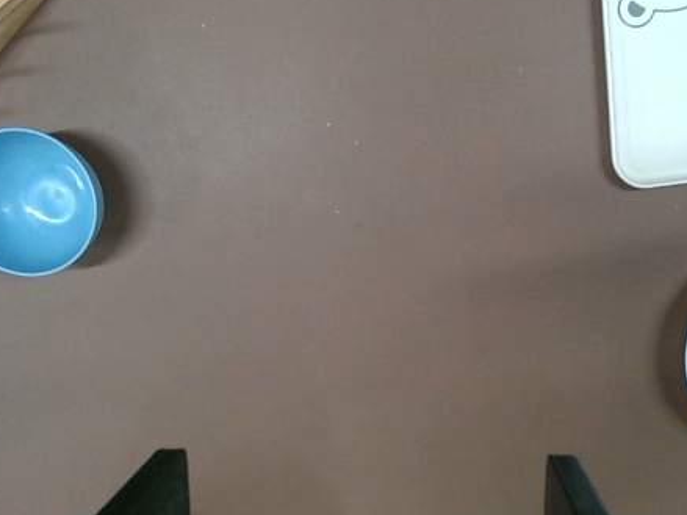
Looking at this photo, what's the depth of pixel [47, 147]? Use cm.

59.6 centimetres

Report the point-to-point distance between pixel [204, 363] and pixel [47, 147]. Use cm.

25.6 centimetres

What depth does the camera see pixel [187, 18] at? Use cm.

59.3 centimetres

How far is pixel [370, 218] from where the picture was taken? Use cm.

61.0 centimetres

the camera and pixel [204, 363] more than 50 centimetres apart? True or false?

True

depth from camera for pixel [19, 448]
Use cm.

68.2 centimetres

